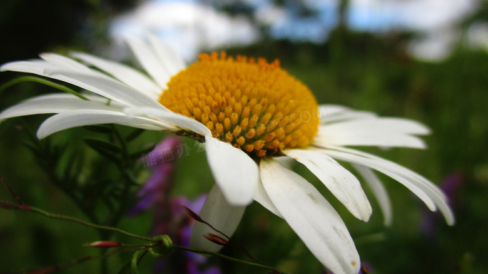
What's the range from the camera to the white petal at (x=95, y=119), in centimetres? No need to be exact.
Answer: 4 centimetres.
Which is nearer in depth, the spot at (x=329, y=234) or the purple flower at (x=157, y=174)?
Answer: The spot at (x=329, y=234).
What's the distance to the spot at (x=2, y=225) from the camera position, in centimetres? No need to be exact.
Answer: 9 centimetres.
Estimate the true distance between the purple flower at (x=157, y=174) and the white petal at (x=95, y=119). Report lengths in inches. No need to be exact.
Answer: 1 inch.
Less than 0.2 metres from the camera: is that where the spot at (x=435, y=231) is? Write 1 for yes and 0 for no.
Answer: 1
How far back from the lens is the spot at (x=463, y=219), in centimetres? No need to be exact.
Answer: 10 centimetres.
